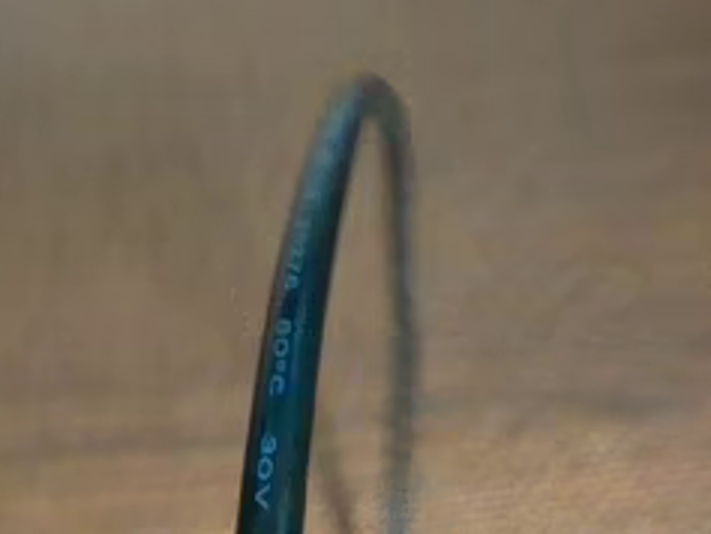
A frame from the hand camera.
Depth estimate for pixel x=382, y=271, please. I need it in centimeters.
35.8
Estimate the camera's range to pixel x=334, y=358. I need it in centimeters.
34.1
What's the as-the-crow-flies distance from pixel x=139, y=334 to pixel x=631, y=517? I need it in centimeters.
17.7
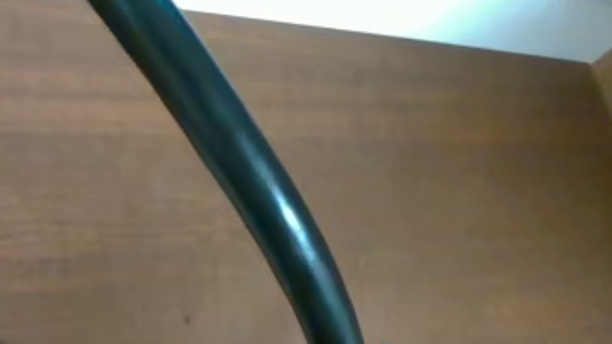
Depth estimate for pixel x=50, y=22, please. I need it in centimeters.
55.9
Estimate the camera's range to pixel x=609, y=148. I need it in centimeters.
84.4
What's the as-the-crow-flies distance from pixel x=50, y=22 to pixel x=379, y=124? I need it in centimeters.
34.1
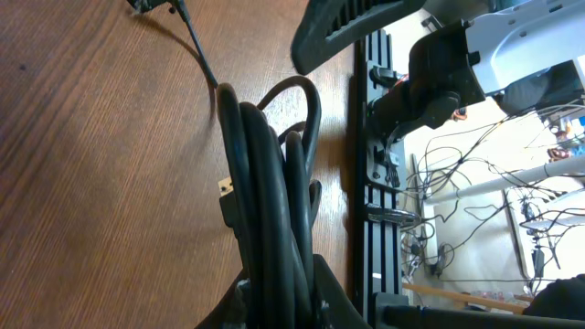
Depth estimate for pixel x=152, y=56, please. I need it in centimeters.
31.9
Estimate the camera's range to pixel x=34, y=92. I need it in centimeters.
25.6
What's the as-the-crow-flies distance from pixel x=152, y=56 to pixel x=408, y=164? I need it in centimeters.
155.2
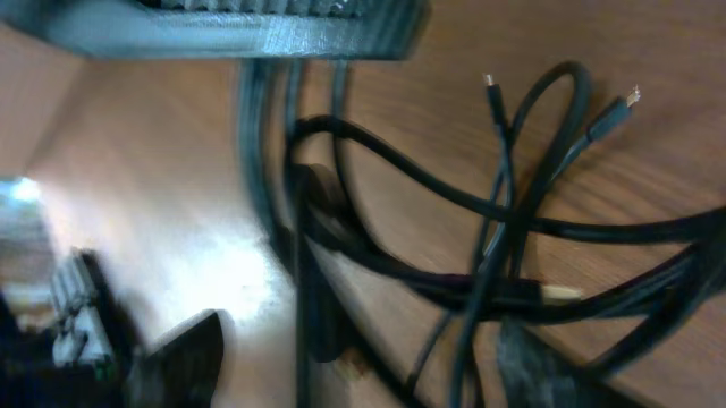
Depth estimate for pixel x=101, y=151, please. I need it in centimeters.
53.1
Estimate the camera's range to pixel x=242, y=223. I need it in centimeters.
33.6
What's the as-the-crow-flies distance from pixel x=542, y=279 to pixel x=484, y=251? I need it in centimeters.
3.4
